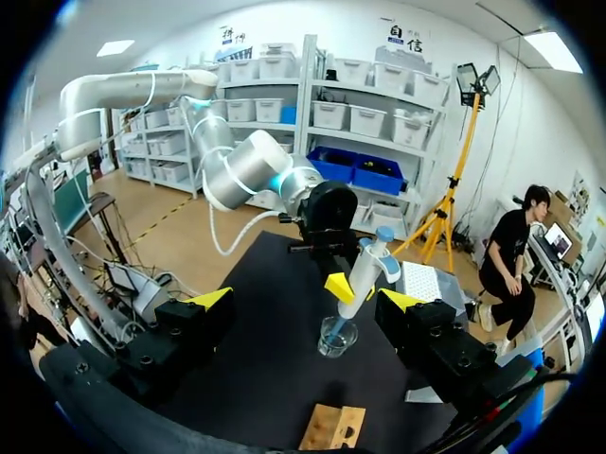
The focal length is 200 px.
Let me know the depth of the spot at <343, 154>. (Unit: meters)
roughly 1.927 m

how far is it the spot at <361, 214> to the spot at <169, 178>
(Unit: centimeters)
roughly 262.2 cm

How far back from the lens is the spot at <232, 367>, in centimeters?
roughly 29.2 cm

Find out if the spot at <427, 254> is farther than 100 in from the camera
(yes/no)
no

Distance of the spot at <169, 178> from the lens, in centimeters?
roughly 237.4 cm

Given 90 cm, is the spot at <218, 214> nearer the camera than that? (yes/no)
no

